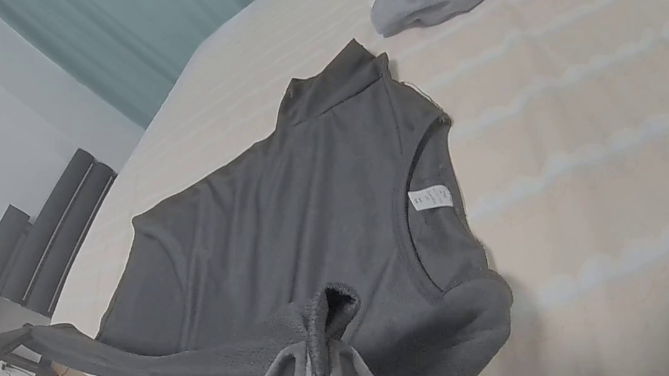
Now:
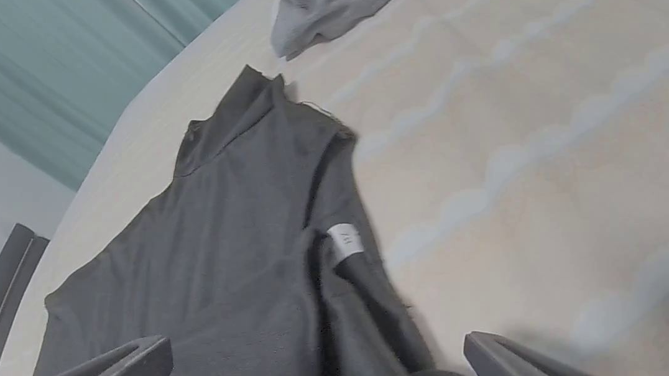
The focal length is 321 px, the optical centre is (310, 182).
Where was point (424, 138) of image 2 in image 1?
[503, 133]
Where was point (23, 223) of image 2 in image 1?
[85, 149]
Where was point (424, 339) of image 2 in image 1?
[490, 266]
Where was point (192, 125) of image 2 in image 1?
[293, 82]
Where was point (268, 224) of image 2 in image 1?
[376, 177]
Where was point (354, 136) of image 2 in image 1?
[450, 121]
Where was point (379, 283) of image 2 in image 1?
[463, 228]
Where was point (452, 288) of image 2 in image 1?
[509, 238]
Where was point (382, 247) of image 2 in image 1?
[466, 205]
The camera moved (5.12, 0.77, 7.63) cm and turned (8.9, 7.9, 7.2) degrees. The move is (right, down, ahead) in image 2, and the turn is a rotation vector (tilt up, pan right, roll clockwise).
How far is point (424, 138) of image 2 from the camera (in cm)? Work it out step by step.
In image 1: (503, 133)
Lens distortion: too large to triangulate
Depth ≈ 18.3 cm
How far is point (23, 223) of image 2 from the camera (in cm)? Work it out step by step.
In image 1: (85, 149)
Lens distortion: too large to triangulate
Depth ≈ 186.5 cm
